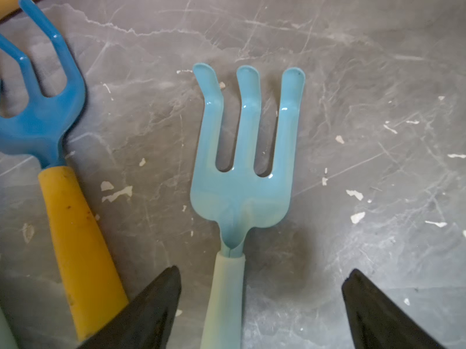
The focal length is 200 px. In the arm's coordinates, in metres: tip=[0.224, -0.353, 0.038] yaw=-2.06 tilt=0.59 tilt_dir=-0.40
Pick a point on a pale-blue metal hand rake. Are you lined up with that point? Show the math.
Pale-blue metal hand rake: at (243, 200)
Going straight down, the gripper lands at: (260, 258)
Gap right in the image ≈ -0.012 m
Gap up in the image ≈ 0.035 m
Image right, in the arm's axes = (cos(yaw), sin(yaw)) = (cos(-2.06), sin(-2.06)) = (-0.470, -0.883)
Image up, in the arm's axes = (-sin(yaw), cos(yaw)) = (0.883, -0.470)
Move = gap right × image right + gap up × image up = -0.012 × (-0.470, -0.883) + 0.035 × (0.883, -0.470) = (0.037, -0.006) m
New position = tip + move = (0.224, -0.353) + (0.037, -0.006) = (0.261, -0.359) m
Length of the move = √(0.037² + (-0.006)²) = 0.037 m
Lined up (within 0.02 m)? 0.037 ≥ 0.02, so no
